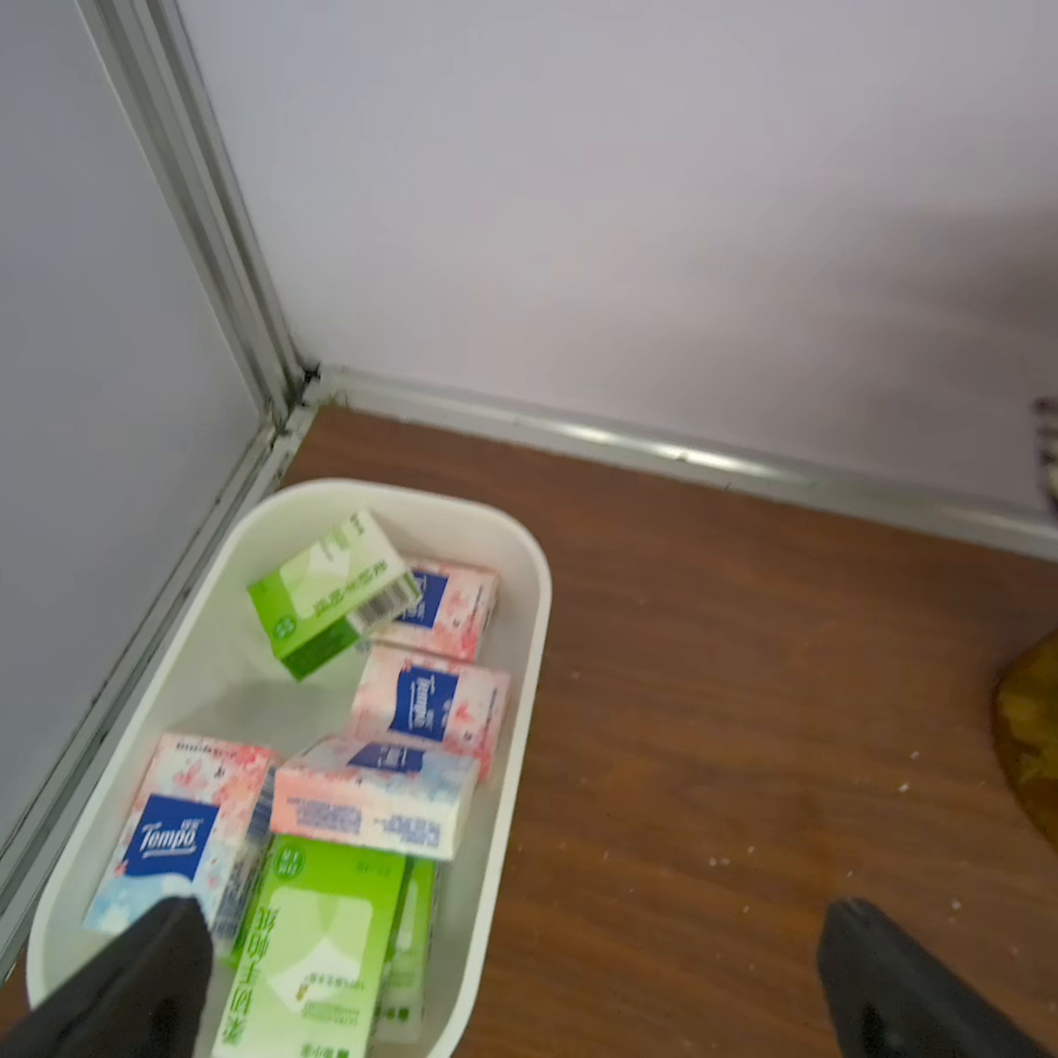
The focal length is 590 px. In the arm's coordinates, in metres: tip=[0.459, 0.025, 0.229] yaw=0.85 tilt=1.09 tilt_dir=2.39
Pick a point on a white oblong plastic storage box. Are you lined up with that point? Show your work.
White oblong plastic storage box: at (222, 692)
Where the gripper would land if it went straight down: (495, 989)
Gap right in the picture ≈ -0.145 m
Gap up in the picture ≈ 0.119 m
Picture right, in the arm's axes = (cos(yaw), sin(yaw)) = (cos(0.85), sin(0.85)) = (0.660, 0.751)
Picture up, in the arm's axes = (-sin(yaw), cos(yaw)) = (-0.751, 0.660)
Move = gap right × picture right + gap up × picture up = -0.145 × (0.660, 0.751) + 0.119 × (-0.751, 0.660) = (-0.185, -0.030) m
New position = tip + move = (0.459, 0.025) + (-0.185, -0.030) = (0.274, -0.005) m
Length of the move = √((-0.185)² + (-0.030)²) = 0.187 m
Lined up (within 0.02 m)? 0.187 ≥ 0.02, so no
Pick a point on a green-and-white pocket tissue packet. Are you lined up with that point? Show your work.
Green-and-white pocket tissue packet: at (316, 935)
Where the gripper would land if it went straight down: (495, 989)
Gap right in the picture ≈ -0.069 m
Gap up in the picture ≈ 0.014 m
Picture right, in the arm's axes = (cos(yaw), sin(yaw)) = (cos(0.85), sin(0.85)) = (0.660, 0.751)
Picture up, in the arm's axes = (-sin(yaw), cos(yaw)) = (-0.751, 0.660)
Move = gap right × picture right + gap up × picture up = -0.069 × (0.660, 0.751) + 0.014 × (-0.751, 0.660) = (-0.056, -0.043) m
New position = tip + move = (0.459, 0.025) + (-0.056, -0.043) = (0.403, -0.018) m
Length of the move = √((-0.056)² + (-0.043)²) = 0.071 m
Lined up (within 0.02 m)? 0.071 ≥ 0.02, so no
